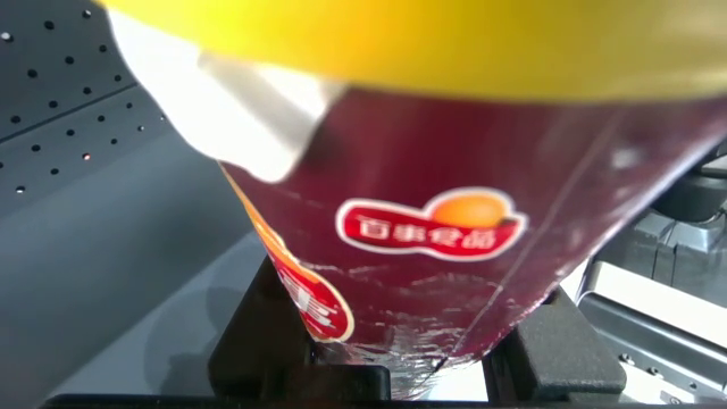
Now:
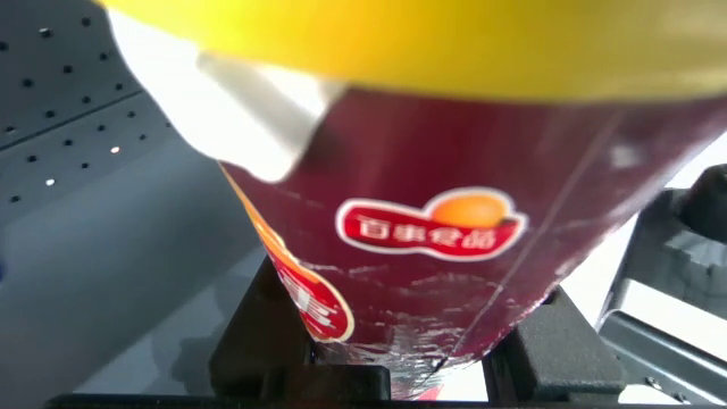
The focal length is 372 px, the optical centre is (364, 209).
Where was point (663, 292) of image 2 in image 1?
[637, 275]
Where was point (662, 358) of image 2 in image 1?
[636, 335]
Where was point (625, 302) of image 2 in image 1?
[598, 284]
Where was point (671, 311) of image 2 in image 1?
[644, 292]
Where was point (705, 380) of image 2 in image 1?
[674, 353]
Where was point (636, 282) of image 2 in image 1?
[609, 264]
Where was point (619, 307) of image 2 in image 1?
[593, 288]
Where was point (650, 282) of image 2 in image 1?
[625, 266]
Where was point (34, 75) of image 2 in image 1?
[37, 66]
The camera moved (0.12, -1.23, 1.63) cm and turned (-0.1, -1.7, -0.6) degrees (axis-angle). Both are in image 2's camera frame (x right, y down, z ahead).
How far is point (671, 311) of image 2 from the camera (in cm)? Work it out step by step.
Same point in image 1: (644, 292)
Lens distortion: small
Without the rotation = (644, 292) rotated by (0.1, 1.7, 0.6) degrees = (661, 296)
Disparity in y = 296 - 311 = -15 px
Pixels from centre = 296 - 209 = 87 px
Depth = (focal length · move down - pixels from centre · move ahead) / disparity = (372 · (-1.23) - 87 · 1.63) / (-15) = (-457.56 - 141.81) / (-15) = -599.37 / (-15) = 40.0 cm
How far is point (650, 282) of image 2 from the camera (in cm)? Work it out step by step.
Same point in image 1: (625, 266)
Lens distortion: small
Without the rotation = (625, 266) rotated by (0.1, 1.7, 0.6) degrees = (641, 269)
Disparity in y = 269 - 282 = -13 px
Pixels from centre = 269 - 209 = 60 px
Depth = (focal length · move down - pixels from centre · move ahead) / disparity = (372 · (-1.23) - 60 · 1.63) / (-13) = (-457.56 - 97.8) / (-13) = -555.36 / (-13) = 42.7 cm
